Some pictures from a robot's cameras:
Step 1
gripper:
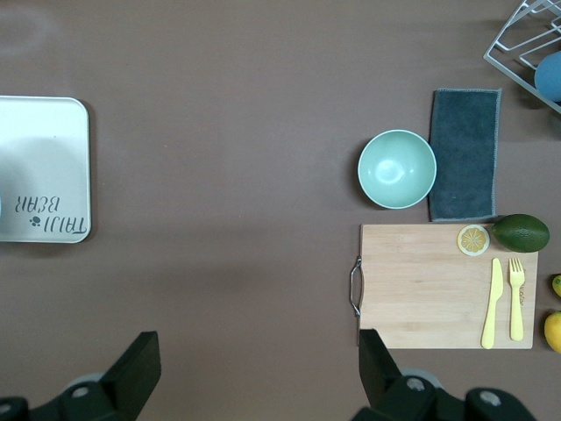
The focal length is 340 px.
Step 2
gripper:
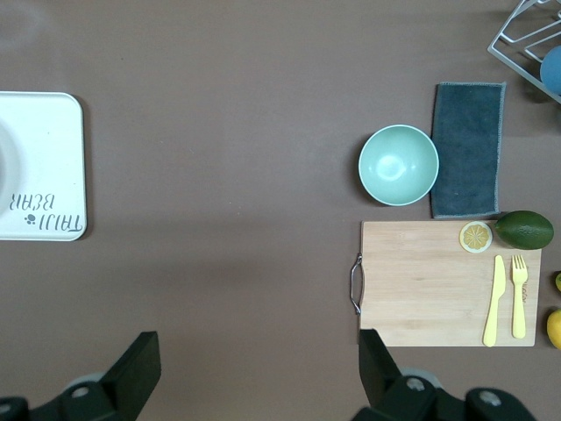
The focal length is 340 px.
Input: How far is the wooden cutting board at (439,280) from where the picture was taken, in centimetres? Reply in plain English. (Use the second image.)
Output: About 61.7 centimeters from the camera.
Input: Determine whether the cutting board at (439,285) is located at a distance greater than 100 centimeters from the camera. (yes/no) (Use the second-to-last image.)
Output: No.
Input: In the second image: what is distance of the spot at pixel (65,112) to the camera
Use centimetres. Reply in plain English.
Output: It's roughly 59.4 centimeters from the lens.
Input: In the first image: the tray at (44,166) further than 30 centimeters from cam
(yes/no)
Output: Yes.
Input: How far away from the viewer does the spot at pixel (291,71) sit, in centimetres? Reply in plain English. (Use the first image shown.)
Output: About 60.3 centimeters.
